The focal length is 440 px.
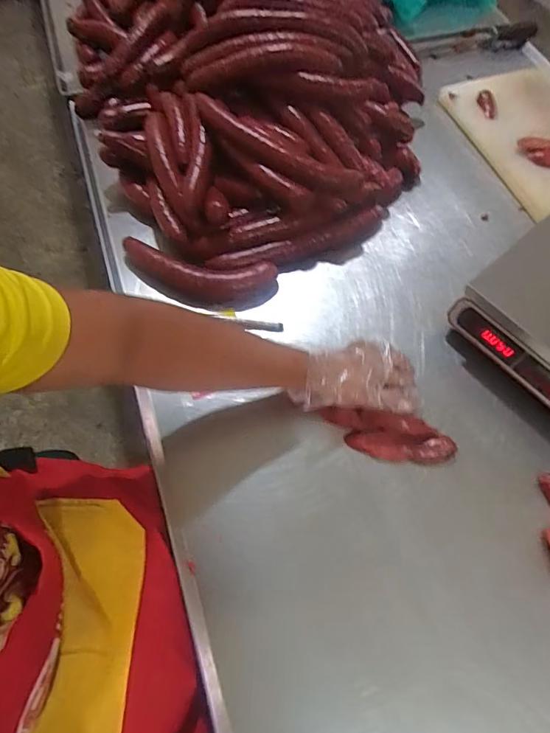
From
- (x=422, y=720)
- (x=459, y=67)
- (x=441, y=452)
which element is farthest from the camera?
(x=459, y=67)

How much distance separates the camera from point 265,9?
0.742 meters

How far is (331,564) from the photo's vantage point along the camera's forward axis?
575mm

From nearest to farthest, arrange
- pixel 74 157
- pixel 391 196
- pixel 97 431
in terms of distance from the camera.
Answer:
pixel 391 196 → pixel 97 431 → pixel 74 157

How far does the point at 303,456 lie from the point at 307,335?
19.5 centimetres

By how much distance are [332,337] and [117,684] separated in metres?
0.522

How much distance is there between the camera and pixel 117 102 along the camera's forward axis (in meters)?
0.842

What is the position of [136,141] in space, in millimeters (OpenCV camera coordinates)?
(-232, -374, 741)

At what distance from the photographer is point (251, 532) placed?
1.919 feet

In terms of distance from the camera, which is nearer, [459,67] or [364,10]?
[364,10]

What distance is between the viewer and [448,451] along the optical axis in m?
0.627

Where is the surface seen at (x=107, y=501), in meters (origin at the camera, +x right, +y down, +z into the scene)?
(-0.208, 0.168, 0.551)

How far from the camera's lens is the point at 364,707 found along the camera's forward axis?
0.502 m

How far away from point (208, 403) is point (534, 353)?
471 mm

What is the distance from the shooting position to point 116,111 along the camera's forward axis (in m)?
0.850

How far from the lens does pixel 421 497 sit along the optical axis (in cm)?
60.4

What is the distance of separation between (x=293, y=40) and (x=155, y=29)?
0.991ft

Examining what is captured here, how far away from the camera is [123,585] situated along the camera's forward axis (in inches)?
20.46

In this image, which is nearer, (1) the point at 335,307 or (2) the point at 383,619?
(2) the point at 383,619

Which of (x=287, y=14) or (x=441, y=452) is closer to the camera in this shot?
(x=441, y=452)

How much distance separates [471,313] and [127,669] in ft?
2.116

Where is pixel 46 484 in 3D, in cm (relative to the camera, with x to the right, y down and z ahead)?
(-27.4, 14.1, 53.3)

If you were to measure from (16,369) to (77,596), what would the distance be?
11.09 inches
